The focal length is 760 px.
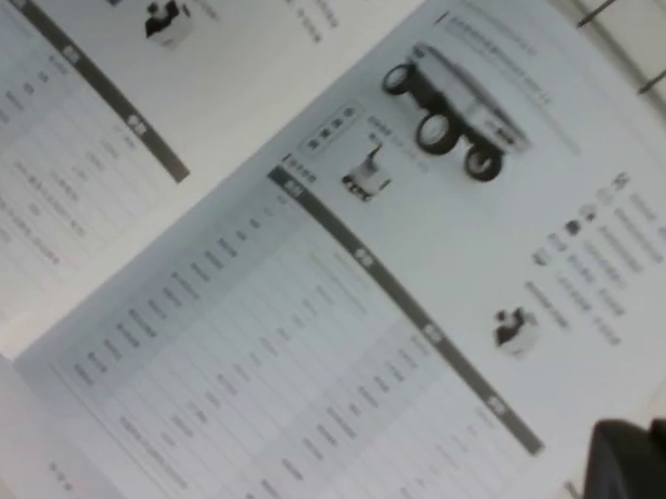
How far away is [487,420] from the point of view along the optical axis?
1.113 feet

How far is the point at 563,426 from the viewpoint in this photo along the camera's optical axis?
346 millimetres

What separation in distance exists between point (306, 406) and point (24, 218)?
0.471ft

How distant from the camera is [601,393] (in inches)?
13.80

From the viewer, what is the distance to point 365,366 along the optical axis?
13.08 inches

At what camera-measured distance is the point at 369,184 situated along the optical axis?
0.346 metres

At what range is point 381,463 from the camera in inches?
12.95

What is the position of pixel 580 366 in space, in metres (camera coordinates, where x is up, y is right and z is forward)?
(-0.054, 0.114, 0.349)

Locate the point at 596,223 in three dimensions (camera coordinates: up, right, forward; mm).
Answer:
(12, 123, 356)

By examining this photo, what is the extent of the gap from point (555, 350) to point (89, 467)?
21.4 centimetres

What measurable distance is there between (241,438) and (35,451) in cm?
9.2

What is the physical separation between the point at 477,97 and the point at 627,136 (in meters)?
0.074

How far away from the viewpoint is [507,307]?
345 mm

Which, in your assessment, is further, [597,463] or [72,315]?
[72,315]

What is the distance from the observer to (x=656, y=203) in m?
0.363

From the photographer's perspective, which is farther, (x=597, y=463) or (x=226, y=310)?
(x=226, y=310)

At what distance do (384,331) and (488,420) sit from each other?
6.2cm

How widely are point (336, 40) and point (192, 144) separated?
0.276 ft

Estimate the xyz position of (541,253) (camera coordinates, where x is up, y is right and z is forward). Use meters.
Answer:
(-0.002, 0.096, 0.350)

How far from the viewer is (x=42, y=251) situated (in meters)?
0.330

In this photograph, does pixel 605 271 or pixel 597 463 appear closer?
pixel 597 463
